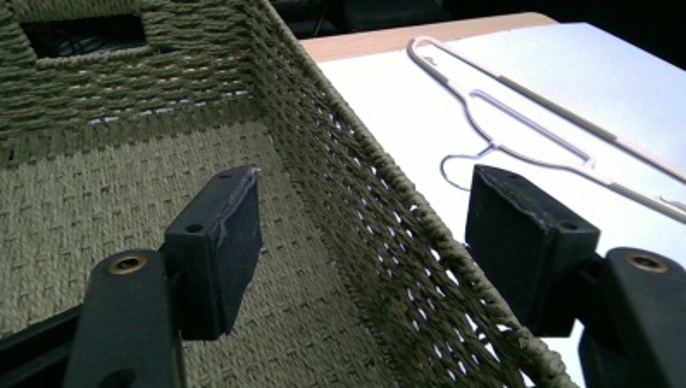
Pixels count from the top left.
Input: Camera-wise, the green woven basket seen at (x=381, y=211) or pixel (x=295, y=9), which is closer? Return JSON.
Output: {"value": "green woven basket seen at (x=381, y=211)"}
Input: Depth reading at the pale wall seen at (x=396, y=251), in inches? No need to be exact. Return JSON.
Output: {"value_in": null}
